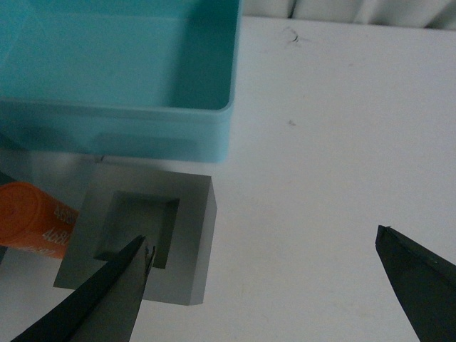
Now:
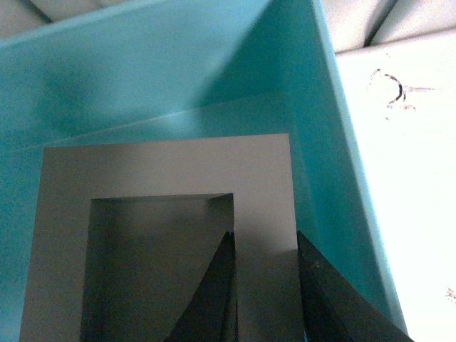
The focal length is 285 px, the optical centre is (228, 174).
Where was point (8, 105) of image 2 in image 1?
out of view
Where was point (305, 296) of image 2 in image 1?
on the gripper
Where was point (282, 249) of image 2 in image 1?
moved
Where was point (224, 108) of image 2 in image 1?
[202, 22]
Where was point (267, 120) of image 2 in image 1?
[223, 33]
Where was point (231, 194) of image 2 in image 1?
moved
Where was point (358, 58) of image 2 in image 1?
[281, 20]
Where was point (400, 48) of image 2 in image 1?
[302, 21]
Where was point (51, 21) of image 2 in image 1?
out of view
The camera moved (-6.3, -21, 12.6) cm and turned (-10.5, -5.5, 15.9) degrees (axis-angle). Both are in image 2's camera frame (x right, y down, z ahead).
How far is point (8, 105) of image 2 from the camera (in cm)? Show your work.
Same point in image 1: out of view, so can't triangulate
Depth by eye: about 18.6 cm
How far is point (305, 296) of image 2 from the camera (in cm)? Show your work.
Same point in image 1: it moves with the camera, so can't triangulate
Depth by eye: about 8.3 cm
